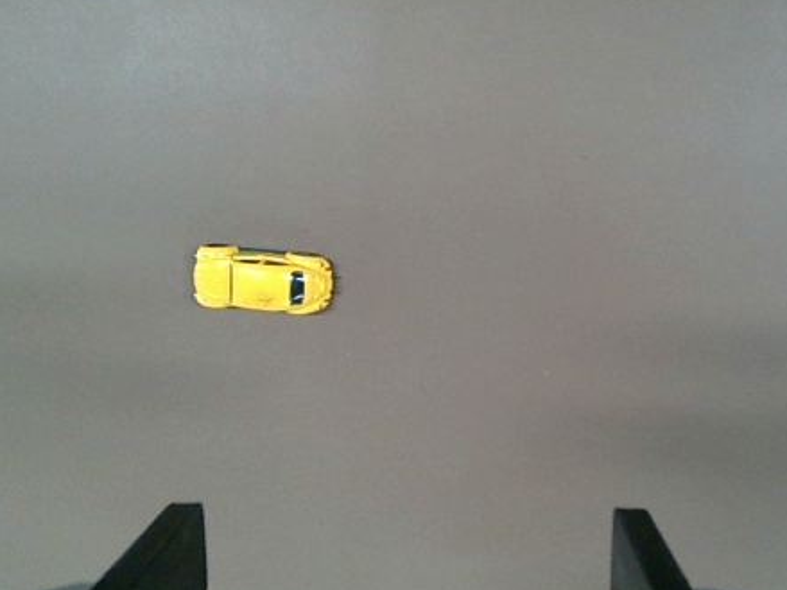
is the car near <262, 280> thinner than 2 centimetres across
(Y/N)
N.
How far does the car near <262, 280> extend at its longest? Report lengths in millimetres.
106 millimetres.
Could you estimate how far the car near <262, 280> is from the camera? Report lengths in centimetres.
51.2 centimetres.
